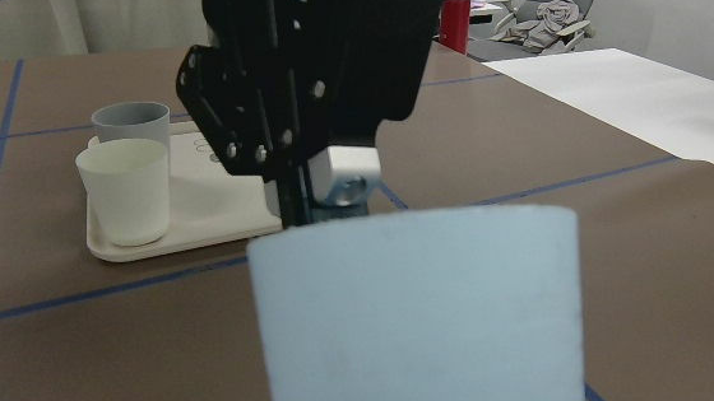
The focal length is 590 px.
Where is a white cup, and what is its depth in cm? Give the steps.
Pixel: (125, 172)
Endpoints: (119, 139), (129, 244)
Apparent size = √((129 − 119)² + (244 − 139)²) = 105 px
Actual size ≈ 10.0 cm
Depth = focal length × actual size / apparent size = 590 × 10.0 / 105 = 56.2 cm
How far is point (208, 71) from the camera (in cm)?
20.9
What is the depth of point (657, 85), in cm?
142.1
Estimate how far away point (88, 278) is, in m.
0.512
